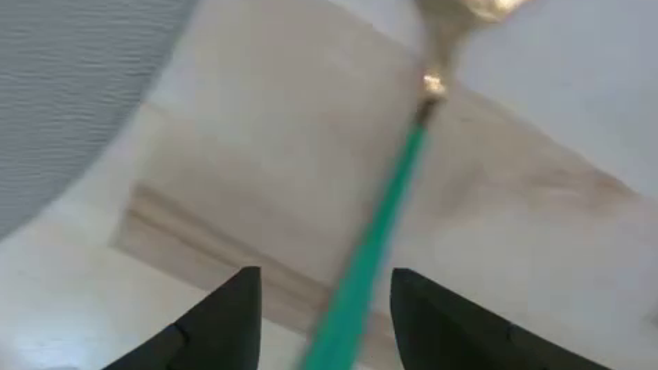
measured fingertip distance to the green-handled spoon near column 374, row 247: 23 mm
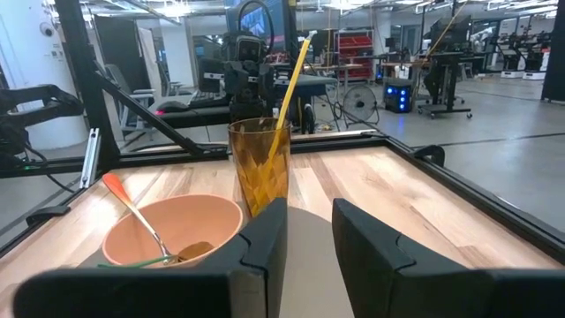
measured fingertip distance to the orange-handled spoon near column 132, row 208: 312 mm
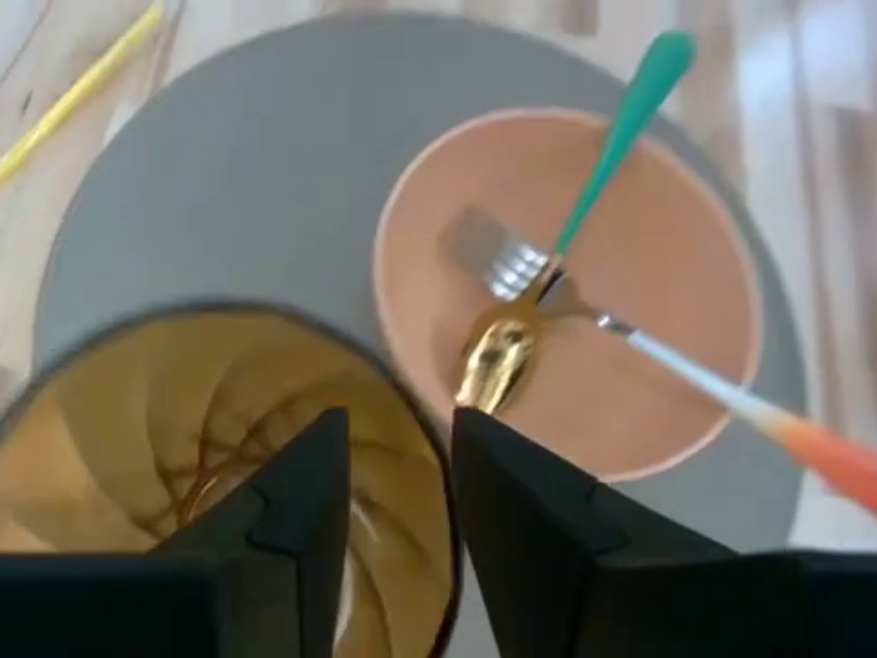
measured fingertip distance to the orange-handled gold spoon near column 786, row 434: 166 mm
